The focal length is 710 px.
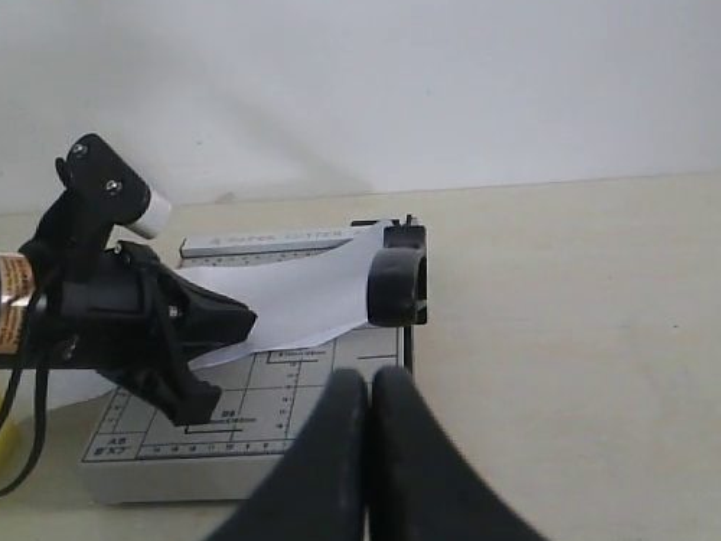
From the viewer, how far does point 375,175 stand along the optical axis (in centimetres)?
69.9

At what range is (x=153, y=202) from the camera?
366mm

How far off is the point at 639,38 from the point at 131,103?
464 millimetres

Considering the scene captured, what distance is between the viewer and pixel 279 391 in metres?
0.43

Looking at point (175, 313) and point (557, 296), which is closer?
point (175, 313)

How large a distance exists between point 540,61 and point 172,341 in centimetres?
41.5

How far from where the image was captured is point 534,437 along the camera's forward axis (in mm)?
433

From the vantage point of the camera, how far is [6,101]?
2.250ft

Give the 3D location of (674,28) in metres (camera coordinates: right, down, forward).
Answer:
(0.264, -0.204, 0.589)

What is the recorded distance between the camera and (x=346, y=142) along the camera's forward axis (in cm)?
67.9

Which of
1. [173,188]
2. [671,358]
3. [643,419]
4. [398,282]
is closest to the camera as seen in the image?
[398,282]

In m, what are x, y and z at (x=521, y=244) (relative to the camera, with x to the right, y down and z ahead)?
(0.137, -0.022, 0.604)

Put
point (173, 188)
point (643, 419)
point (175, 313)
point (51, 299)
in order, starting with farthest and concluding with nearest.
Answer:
1. point (173, 188)
2. point (643, 419)
3. point (175, 313)
4. point (51, 299)

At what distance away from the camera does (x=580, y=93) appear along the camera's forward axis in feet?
2.07

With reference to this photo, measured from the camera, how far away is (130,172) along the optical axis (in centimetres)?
36.1

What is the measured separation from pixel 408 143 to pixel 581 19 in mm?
188

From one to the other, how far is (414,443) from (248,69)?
599 mm

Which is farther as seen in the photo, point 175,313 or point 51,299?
point 175,313

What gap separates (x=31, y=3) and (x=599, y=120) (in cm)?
52.1

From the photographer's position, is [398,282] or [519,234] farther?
[519,234]

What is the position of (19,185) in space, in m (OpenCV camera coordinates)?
(-0.352, -0.089, 0.742)

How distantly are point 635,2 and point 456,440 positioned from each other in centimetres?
39.2

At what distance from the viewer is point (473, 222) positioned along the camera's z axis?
2.107 feet
